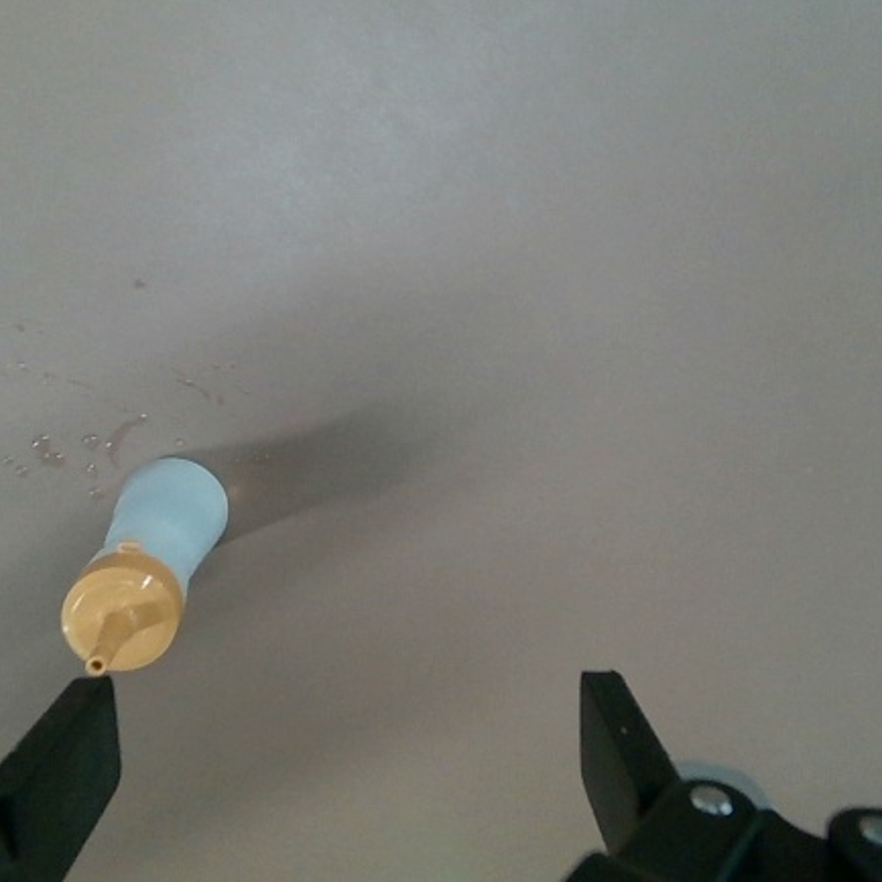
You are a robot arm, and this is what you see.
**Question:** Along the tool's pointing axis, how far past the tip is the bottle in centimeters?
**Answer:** 19.6

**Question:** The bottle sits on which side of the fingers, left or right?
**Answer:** left

